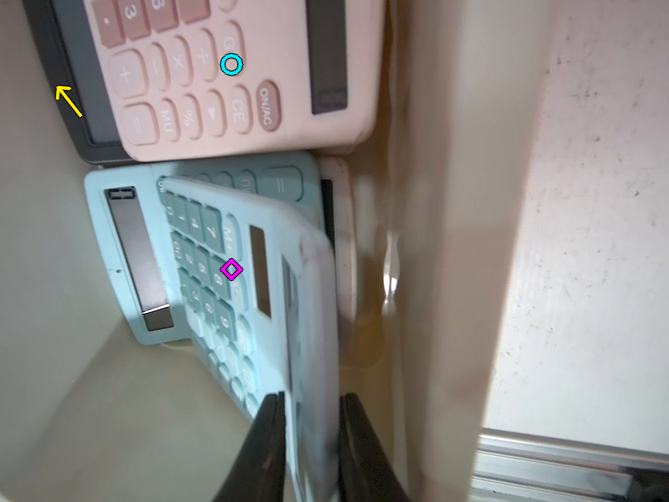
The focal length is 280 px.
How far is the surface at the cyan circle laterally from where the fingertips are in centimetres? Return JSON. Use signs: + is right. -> {"right_cm": -3.7}
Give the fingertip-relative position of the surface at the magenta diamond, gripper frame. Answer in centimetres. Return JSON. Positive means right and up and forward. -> {"right_cm": -3.8, "up_cm": 2.5, "forward_cm": 4.6}
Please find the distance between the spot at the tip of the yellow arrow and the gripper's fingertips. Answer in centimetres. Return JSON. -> {"answer_cm": 20.4}
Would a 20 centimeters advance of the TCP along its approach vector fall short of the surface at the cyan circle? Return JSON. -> {"answer": false}
